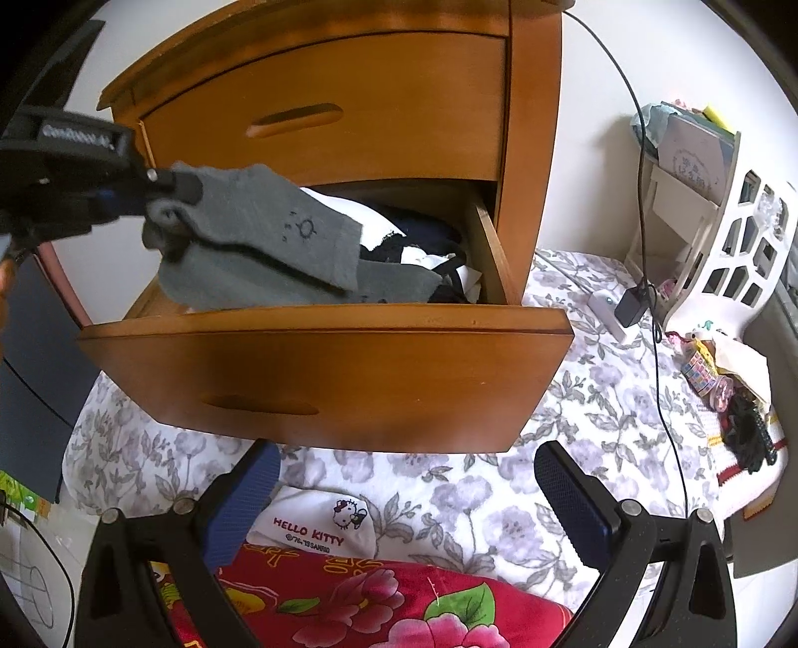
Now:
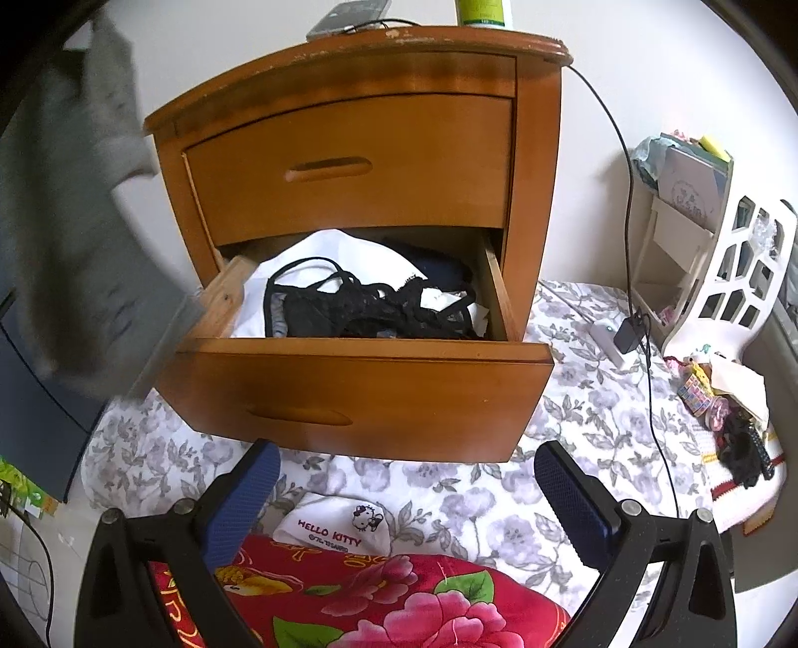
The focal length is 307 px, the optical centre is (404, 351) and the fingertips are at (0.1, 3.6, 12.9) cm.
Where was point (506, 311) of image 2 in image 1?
[504, 272]
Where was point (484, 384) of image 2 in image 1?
[482, 357]
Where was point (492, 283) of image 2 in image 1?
[485, 242]
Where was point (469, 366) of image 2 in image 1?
[462, 336]
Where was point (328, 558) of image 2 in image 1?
[307, 562]
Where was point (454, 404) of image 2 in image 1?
[447, 382]
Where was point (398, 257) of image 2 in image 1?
[374, 214]
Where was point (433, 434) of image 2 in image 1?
[424, 417]
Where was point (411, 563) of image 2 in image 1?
[396, 580]
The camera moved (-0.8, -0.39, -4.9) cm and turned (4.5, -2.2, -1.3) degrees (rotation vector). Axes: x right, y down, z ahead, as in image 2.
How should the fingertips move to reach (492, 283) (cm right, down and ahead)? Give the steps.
Same point in image 1: (485, 242)
Lens distortion: too large to triangulate
Depth by eye ≈ 31.1 cm
Right of the camera ≈ 9.4 cm
Down from the camera ≈ -7.2 cm
Offset = (right, down, depth) - fingertips = (9.4, -7.2, 31.1) - (0.1, 3.6, 12.9) = (9.3, -10.8, 18.2) cm
Between the fingers? no
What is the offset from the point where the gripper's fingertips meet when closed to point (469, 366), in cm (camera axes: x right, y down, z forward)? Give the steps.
Same point in image 1: (462, 336)
Lens distortion: small
Corrected for the turn = (462, 336) rotated by (-4.5, 2.2, 1.3) degrees = (474, 362)
Disparity in x = 474 - 469 = 5 px, too small to triangulate
Depth by eye ≈ 18.5 cm
Right of the camera = (x - centre x) · depth / focal length = (469 - 404) · 18.5 / 307 = 3.9 cm
Down from the camera = (y - centre y) · depth / focal length = (366 - 351) · 18.5 / 307 = 0.9 cm
Offset = (right, down, depth) - fingertips = (3.9, 0.9, 18.5) - (0.1, 3.6, 12.9) = (3.8, -2.7, 5.6) cm
Between the fingers? no
